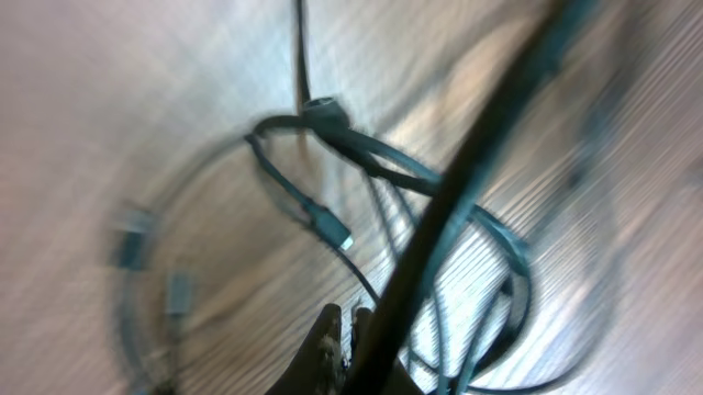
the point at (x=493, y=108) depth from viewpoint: 222 millimeters
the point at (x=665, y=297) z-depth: 263 millimeters
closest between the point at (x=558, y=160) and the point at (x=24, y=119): the point at (x=24, y=119)
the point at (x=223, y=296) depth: 205 millimeters
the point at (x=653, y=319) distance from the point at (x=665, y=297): 19 millimeters
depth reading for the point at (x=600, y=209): 244 millimeters
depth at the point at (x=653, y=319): 263 millimeters
